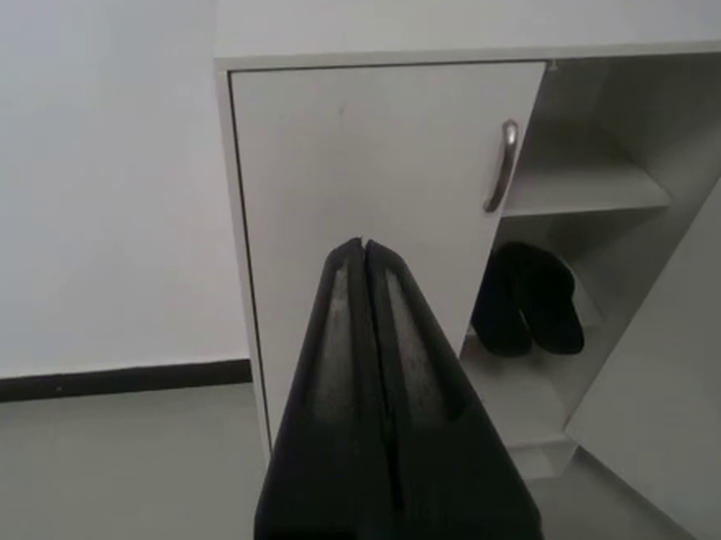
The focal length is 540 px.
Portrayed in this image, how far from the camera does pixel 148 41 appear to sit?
596 mm

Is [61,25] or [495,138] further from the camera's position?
[61,25]

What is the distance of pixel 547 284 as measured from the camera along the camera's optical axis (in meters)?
0.780

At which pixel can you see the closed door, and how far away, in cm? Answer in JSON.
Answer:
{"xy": [371, 160], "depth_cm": 43.1}

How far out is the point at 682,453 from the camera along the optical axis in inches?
28.00

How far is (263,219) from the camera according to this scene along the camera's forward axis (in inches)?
17.48

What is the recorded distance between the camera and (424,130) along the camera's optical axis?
42.5 centimetres

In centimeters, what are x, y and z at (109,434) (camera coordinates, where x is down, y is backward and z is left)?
(29.3, -92.3, 44.8)

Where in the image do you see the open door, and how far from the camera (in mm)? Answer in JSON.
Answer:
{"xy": [718, 356], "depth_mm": 622}

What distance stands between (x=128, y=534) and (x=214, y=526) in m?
0.134

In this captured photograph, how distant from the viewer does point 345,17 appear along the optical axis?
413mm

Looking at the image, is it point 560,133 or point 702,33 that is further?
point 560,133

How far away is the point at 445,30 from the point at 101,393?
88.3 centimetres

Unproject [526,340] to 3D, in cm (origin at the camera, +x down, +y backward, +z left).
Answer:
(9.3, -71.9, -21.6)

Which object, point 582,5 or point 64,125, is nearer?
point 582,5

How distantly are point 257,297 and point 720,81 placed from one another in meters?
0.497

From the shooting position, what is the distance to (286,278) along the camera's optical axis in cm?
49.6

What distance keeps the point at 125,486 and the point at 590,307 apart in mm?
787

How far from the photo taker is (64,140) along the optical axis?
0.652 meters
